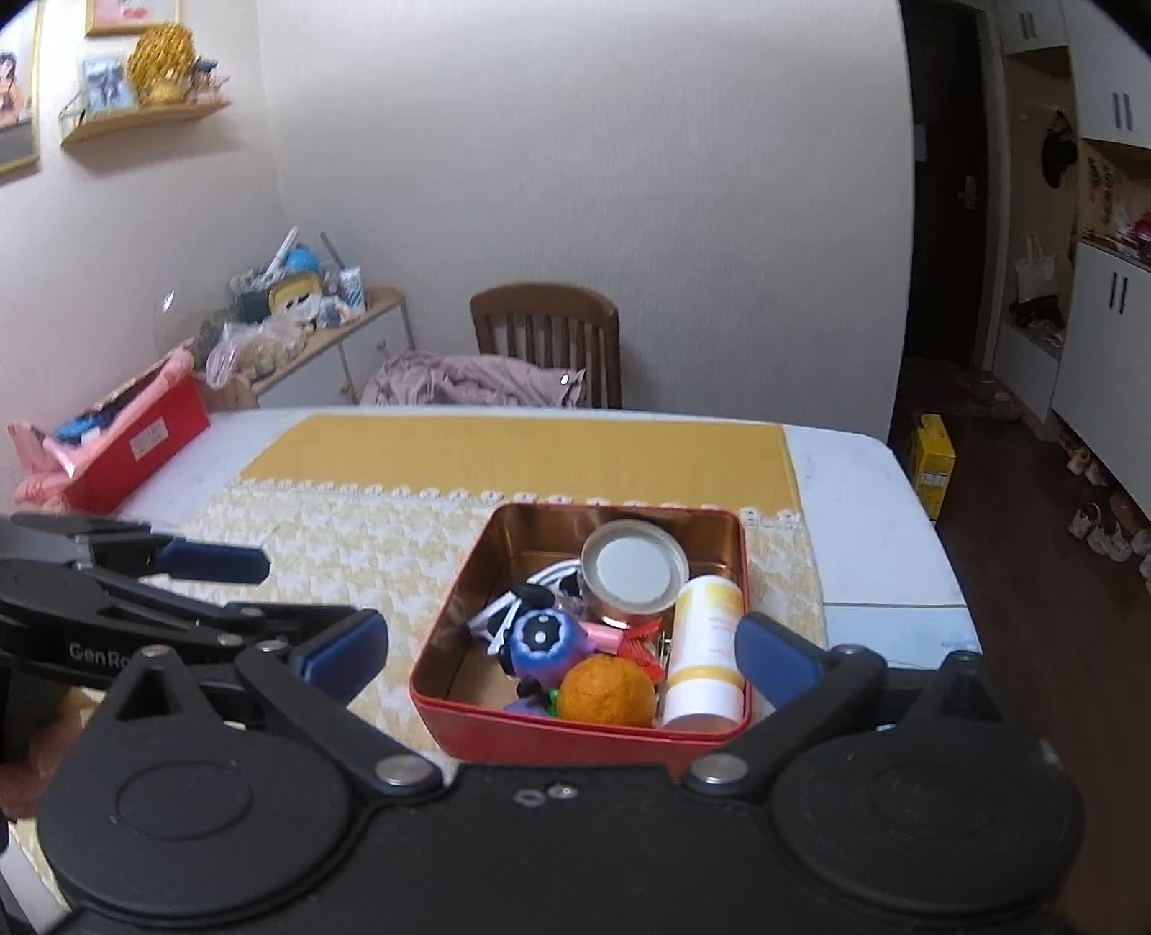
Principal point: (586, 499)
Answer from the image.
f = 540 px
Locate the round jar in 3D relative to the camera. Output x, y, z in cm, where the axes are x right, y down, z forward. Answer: 4.7, 5.3, 36.3
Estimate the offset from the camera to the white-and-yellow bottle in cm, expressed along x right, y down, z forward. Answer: 7.6, 8.8, 28.0
